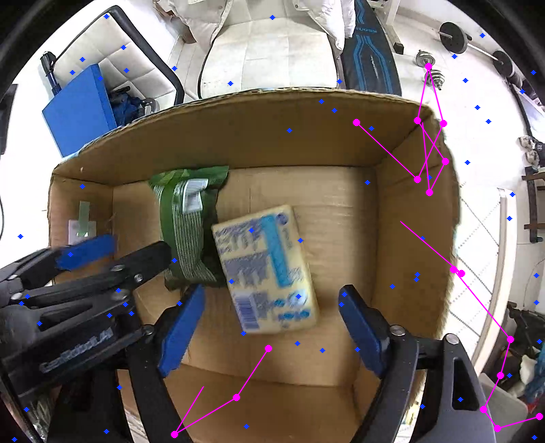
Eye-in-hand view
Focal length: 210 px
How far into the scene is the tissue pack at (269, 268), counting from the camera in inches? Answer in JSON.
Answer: {"estimate_in": 5.8}
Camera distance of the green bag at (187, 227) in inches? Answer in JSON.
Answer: {"estimate_in": 6.4}
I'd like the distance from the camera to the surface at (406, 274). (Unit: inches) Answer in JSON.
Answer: {"estimate_in": 4.7}
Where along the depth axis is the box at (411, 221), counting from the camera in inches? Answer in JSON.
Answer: {"estimate_in": 4.5}
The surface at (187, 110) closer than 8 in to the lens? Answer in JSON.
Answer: {"estimate": true}
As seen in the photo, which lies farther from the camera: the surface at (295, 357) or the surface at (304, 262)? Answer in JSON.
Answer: {"estimate": "surface at (295, 357)"}
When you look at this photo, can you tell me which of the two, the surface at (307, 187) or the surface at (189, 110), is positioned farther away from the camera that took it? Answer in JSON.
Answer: {"estimate": "surface at (307, 187)"}
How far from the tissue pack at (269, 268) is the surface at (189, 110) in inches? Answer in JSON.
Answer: {"estimate_in": 4.4}
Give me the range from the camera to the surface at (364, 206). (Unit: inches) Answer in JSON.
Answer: {"estimate_in": 7.0}
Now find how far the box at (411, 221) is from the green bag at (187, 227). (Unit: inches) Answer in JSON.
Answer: {"estimate_in": 6.5}
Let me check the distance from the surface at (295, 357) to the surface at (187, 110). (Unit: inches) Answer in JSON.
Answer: {"estimate_in": 9.3}
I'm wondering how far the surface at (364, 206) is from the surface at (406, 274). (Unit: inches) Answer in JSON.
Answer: {"estimate_in": 3.1}
